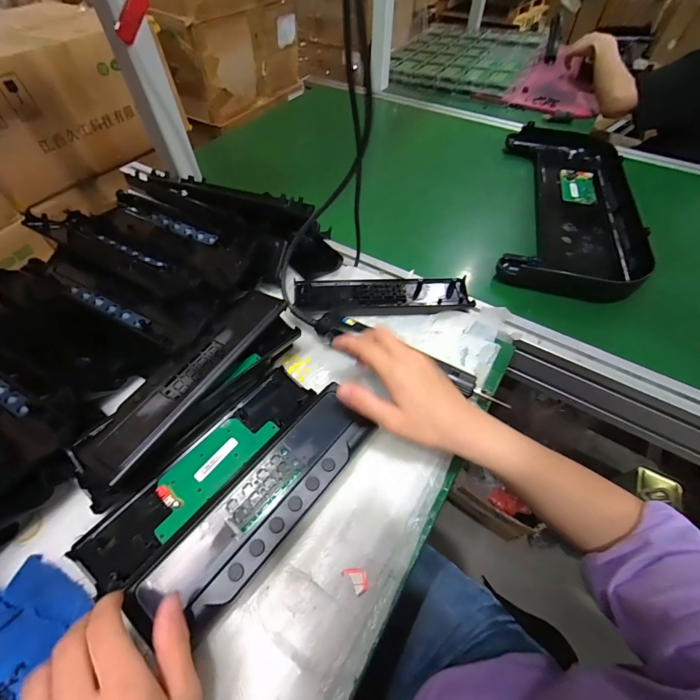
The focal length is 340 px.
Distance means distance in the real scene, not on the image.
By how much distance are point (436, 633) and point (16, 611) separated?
417mm

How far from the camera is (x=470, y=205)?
0.790 m

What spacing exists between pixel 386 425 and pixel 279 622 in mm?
180

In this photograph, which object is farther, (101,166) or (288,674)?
(101,166)

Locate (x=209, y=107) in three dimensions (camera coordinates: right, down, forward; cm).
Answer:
(-45.5, -78.8, 111.1)

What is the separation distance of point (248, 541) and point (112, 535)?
5.27 inches

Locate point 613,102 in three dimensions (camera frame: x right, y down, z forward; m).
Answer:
(0.664, -0.623, 0.861)

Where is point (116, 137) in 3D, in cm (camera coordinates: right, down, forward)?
(-62.2, -56.8, 91.2)

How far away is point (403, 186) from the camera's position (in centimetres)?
93.6

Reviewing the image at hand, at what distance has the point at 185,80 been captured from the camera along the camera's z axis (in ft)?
3.520

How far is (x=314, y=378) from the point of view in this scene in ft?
1.345

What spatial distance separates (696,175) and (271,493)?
3.258ft

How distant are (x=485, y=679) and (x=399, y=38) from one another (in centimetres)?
244.3

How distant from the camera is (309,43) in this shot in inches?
70.73

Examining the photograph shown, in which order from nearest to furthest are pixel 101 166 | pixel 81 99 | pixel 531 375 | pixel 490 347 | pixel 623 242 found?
pixel 490 347
pixel 531 375
pixel 623 242
pixel 81 99
pixel 101 166

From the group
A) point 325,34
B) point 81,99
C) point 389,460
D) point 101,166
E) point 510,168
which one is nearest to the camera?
point 389,460

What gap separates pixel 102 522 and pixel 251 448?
14.3cm

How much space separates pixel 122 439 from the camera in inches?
12.15

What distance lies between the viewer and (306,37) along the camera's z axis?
1.776 metres

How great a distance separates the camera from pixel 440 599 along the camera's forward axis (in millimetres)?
447

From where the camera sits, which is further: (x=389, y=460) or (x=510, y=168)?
(x=510, y=168)

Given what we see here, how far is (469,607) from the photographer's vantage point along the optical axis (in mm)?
440

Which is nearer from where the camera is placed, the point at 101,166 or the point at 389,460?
the point at 389,460
